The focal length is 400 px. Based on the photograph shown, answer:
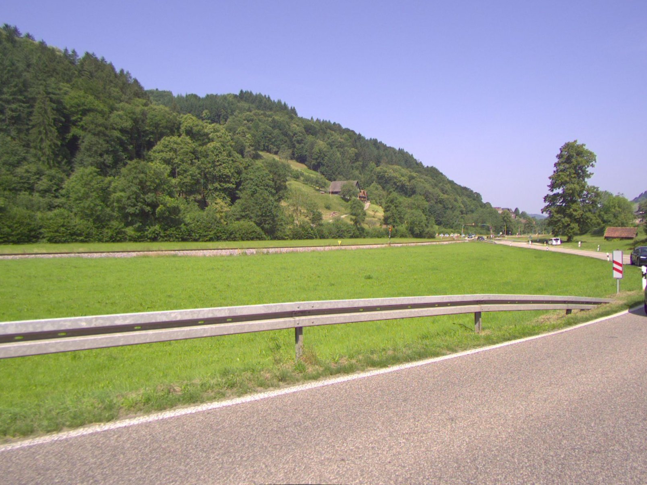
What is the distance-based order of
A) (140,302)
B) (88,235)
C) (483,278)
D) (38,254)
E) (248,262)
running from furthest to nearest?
1. (88,235)
2. (38,254)
3. (248,262)
4. (483,278)
5. (140,302)

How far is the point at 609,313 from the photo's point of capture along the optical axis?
9.71m

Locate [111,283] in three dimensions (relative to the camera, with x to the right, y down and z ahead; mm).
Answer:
(-13626, 2544, 24988)

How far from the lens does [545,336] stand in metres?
7.22

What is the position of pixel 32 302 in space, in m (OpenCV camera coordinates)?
(-14.28, 2.84, 18.89)

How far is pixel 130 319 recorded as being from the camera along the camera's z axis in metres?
17.4

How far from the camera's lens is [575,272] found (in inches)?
1330

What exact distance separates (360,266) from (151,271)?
1927cm

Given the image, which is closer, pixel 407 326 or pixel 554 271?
pixel 407 326

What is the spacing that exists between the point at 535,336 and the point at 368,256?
45161 millimetres

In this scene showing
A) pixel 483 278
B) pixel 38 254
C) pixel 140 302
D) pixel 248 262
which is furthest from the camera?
pixel 38 254

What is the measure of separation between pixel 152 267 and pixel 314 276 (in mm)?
14688

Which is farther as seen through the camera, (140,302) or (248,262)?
(248,262)

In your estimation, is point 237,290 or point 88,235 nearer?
point 237,290

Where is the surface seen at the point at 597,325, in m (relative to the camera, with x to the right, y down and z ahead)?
(5.52, 1.61, 8.26)

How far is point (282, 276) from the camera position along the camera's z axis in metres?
31.0

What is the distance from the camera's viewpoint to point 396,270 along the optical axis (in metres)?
37.1

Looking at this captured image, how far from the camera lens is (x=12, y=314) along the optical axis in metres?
17.1

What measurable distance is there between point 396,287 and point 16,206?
251 ft

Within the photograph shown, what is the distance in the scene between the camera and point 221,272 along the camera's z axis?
107 feet

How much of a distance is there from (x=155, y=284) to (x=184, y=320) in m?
9.24

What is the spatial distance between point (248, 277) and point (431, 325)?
59.9 feet

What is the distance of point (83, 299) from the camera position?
20.1m
